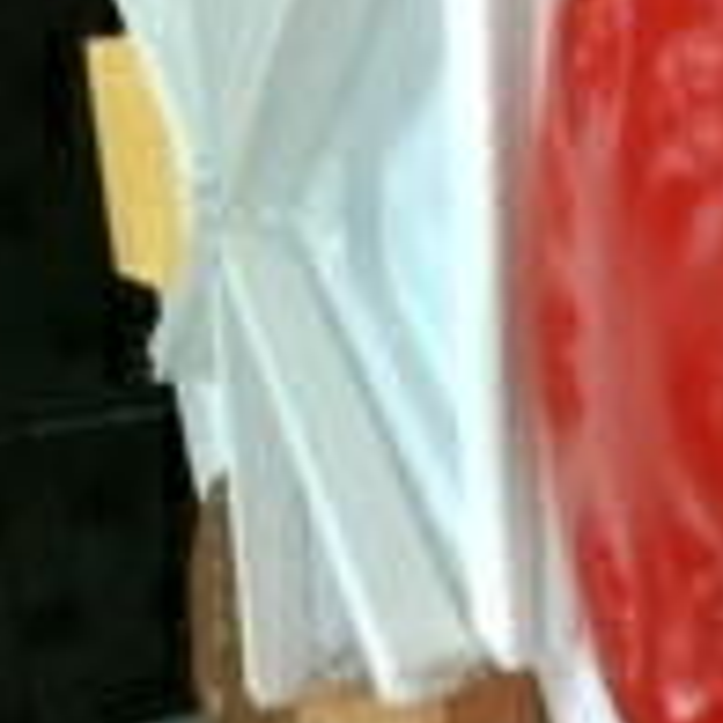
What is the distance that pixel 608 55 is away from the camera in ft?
0.246

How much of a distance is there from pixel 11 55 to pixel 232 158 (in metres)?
0.465

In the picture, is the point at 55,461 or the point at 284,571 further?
the point at 55,461

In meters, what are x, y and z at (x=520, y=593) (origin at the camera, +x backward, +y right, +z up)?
(-0.113, 0.016, -0.024)

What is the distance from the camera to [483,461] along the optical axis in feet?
0.369

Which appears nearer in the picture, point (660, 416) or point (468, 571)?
point (660, 416)

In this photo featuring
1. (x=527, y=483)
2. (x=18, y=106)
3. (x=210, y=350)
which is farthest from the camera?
(x=18, y=106)

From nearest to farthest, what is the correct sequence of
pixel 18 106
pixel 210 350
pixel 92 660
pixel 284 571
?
pixel 284 571, pixel 210 350, pixel 18 106, pixel 92 660

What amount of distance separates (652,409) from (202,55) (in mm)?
118

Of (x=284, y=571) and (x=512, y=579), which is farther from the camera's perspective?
(x=284, y=571)

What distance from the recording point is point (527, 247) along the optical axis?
0.105 m

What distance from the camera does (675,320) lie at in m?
0.066

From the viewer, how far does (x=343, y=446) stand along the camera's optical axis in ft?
0.462

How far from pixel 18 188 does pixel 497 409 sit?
536 mm

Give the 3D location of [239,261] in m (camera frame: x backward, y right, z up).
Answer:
(-0.166, -0.018, 0.015)

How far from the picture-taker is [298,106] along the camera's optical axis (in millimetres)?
143

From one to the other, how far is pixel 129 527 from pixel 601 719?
0.611 metres

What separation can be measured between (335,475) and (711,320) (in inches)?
3.20

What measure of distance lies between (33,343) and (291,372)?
1.680ft

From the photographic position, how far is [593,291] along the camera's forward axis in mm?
84

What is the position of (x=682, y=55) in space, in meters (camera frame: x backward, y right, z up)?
(-0.063, 0.018, 0.017)

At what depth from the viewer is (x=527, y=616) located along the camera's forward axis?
4.47 inches

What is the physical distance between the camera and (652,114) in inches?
2.66
